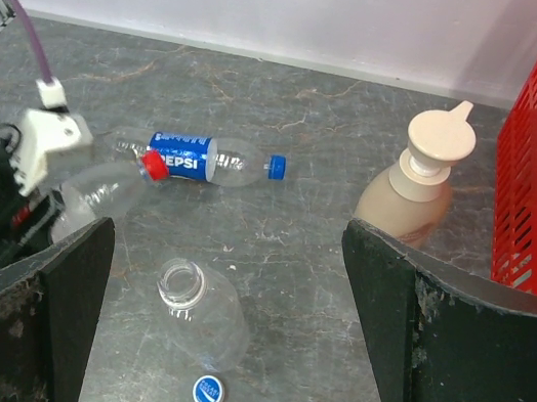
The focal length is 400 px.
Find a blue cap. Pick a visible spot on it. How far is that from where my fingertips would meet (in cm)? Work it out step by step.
Where the fingertips would meet: at (227, 227), depth ≈ 14.9 cm
Blue cap: at (208, 393), depth ≈ 39.0 cm
Ahead = object depth - fingertip depth = 39.0 - 14.9 = 24.1 cm
Right of the fingertips ≈ -2.2 cm
Down from the fingertips ≈ 19.1 cm
Distance = √(ahead² + right² + down²) = √(24.1² + (-2.2)² + 19.1²) = 30.8 cm
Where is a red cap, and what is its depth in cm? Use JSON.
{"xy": [154, 163], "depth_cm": 43.5}
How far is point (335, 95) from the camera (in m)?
0.605
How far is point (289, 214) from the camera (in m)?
0.504
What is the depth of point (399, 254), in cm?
10.5
